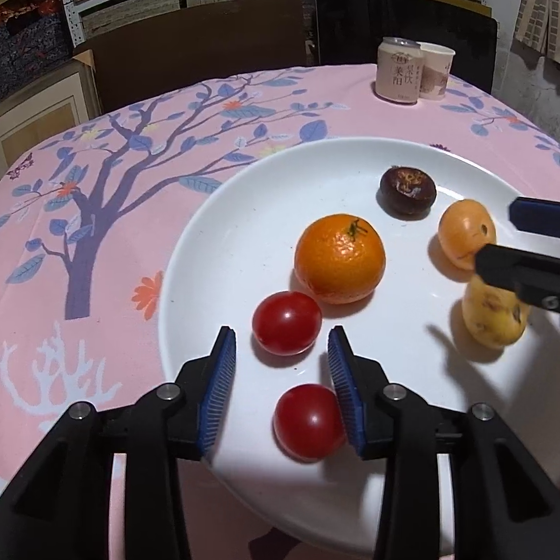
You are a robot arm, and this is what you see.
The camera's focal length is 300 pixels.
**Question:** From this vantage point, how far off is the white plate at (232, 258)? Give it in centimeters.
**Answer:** 16.7 centimeters

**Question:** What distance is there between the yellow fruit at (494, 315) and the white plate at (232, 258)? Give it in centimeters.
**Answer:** 14.2 centimeters

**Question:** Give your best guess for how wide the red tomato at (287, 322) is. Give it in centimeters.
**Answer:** 3.0 centimeters

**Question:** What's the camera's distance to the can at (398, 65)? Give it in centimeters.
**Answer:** 31.2 centimeters

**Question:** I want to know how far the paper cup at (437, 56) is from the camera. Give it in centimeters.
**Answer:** 31.1 centimeters

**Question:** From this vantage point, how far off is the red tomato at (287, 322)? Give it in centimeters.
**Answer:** 12.3 centimeters

